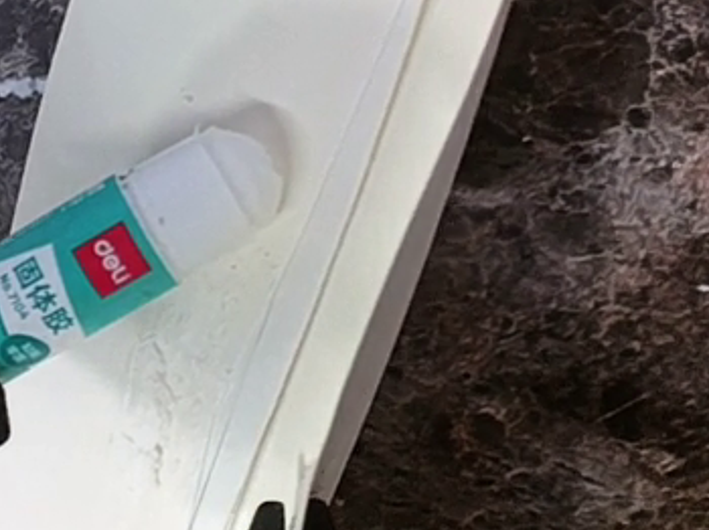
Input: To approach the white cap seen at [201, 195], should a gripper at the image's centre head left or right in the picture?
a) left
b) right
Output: a) left
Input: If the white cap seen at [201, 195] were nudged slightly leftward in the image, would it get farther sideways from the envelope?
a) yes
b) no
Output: a) yes
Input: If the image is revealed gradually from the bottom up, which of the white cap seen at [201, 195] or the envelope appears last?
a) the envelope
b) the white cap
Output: a) the envelope
